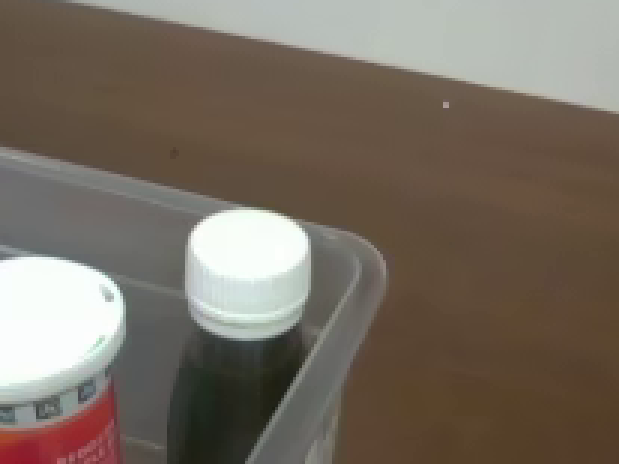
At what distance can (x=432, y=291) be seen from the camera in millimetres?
424

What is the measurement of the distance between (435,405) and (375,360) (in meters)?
0.03

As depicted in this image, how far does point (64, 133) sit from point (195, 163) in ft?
0.24

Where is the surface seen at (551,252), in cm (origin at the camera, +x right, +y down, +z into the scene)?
(11.7, 1.0, 45.5)

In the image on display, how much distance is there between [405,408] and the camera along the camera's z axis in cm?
36.0

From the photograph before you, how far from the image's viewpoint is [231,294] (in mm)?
233

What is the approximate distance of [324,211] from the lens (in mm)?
478

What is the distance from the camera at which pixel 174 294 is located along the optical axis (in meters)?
0.30

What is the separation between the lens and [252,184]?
49.8 cm

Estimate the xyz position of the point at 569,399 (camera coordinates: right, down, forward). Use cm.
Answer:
(10.1, 6.5, 36.6)

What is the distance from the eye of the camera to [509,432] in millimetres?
349

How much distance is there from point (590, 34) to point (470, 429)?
0.34m

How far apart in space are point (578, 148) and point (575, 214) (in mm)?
78

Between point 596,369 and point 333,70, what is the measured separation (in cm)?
30.6

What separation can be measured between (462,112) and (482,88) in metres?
0.04

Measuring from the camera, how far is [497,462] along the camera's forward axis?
337 millimetres

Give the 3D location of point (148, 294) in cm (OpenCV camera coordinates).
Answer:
(-4.7, 1.9, 30.8)

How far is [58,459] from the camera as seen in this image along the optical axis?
179mm
